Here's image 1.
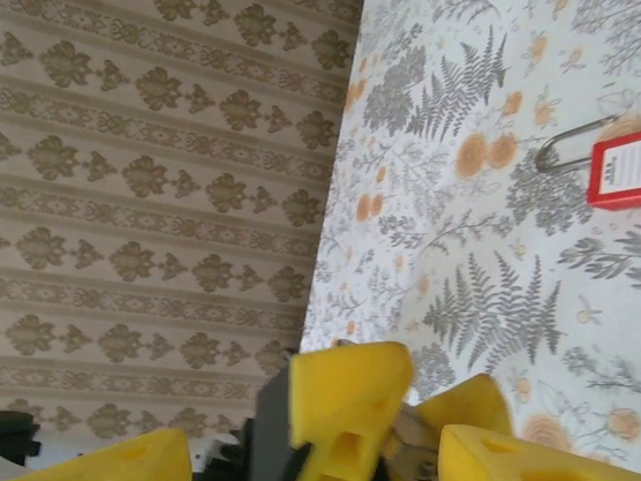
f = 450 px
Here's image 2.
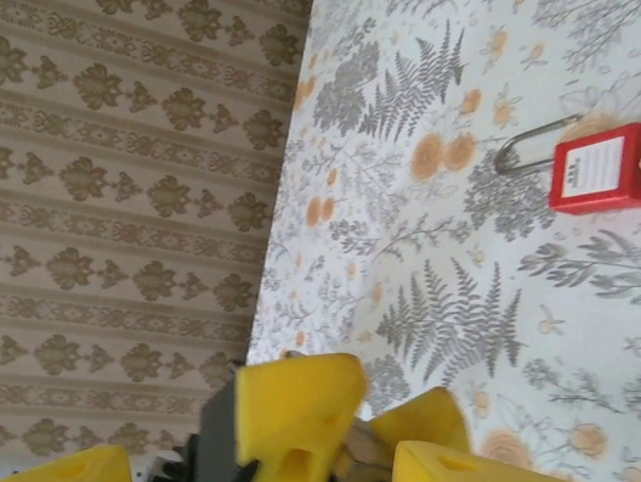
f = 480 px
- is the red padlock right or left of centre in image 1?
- right
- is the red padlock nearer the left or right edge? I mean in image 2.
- right
